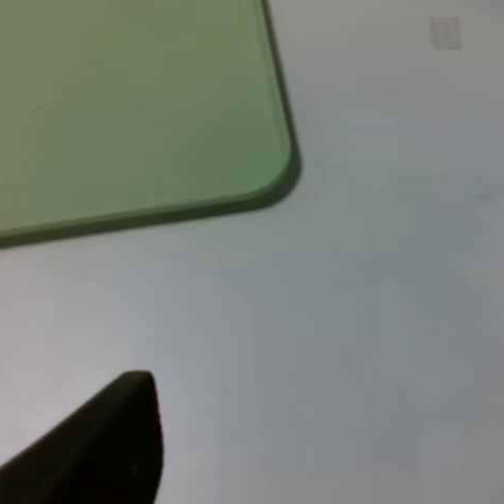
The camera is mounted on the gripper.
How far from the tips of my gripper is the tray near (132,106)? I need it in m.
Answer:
Approximately 0.271 metres.
